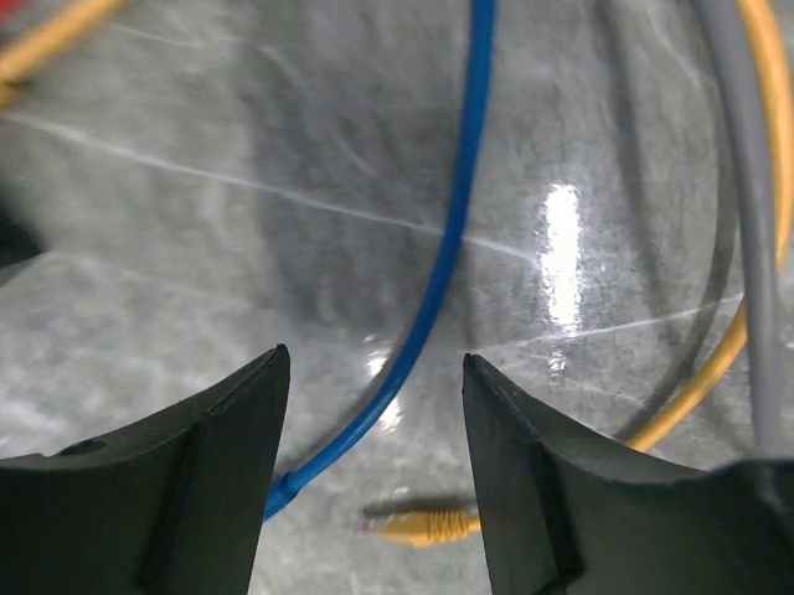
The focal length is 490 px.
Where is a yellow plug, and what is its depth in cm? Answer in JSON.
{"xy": [419, 529], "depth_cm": 18.5}
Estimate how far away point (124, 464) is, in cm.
6.2
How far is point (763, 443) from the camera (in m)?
0.170
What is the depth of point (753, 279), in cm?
14.9
